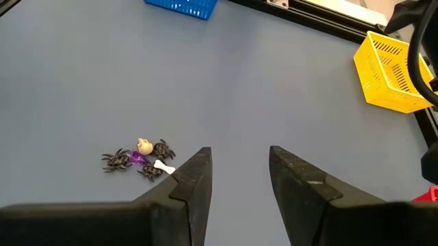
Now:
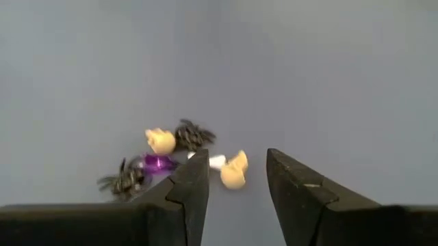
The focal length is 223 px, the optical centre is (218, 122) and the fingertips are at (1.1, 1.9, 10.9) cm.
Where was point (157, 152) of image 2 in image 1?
[140, 151]
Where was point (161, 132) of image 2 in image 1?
[147, 142]
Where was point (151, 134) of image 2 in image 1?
[141, 141]
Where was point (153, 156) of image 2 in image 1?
[138, 153]
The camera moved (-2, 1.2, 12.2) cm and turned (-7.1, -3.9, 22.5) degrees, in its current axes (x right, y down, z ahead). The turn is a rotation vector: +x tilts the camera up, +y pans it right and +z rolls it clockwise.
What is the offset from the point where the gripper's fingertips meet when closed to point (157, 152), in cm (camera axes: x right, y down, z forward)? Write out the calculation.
In image 1: (140, 151)
Lens distortion: small, but the point shifts too little to triangulate reliably
Depth ≈ 14.6 cm
Right of the camera = (x - centre x) · depth / focal length = (157 - 218) · 14.6 / 223 = -4.0 cm
Down from the camera = (y - centre y) · depth / focal length = (152 - 122) · 14.6 / 223 = 2.0 cm
Offset = (right, down, depth) - fingertips = (-4.0, 2.0, 14.6) - (1.1, 1.9, 10.9) = (-5.1, 0.1, 3.7) cm
Between the fingers? no
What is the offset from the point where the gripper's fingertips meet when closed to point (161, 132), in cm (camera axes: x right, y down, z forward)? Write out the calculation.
In image 1: (147, 142)
Lens distortion: small, but the point shifts too little to triangulate reliably
Depth ≈ 15.0 cm
Right of the camera = (x - centre x) · depth / focal length = (161 - 218) · 15.0 / 223 = -3.8 cm
Down from the camera = (y - centre y) · depth / focal length = (132 - 122) · 15.0 / 223 = 0.7 cm
Offset = (right, down, depth) - fingertips = (-3.8, 0.7, 15.0) - (1.1, 1.9, 10.9) = (-4.9, -1.2, 4.1) cm
Between the fingers? no
